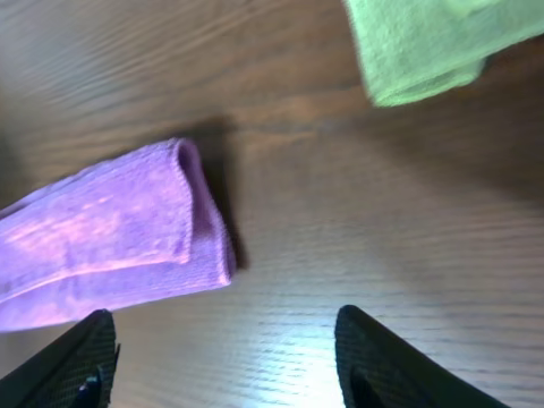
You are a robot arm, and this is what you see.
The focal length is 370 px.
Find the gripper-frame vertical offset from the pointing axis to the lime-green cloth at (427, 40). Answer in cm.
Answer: up: 7.0 centimetres
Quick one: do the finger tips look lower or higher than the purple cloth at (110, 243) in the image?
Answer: lower
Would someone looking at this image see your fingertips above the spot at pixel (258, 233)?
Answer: no
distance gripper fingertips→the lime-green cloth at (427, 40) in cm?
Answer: 14.0 centimetres
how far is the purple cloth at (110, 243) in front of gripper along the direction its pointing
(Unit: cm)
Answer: 14.6 centimetres
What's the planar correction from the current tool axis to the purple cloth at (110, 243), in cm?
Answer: left: 7.5 centimetres and down: 5.9 centimetres
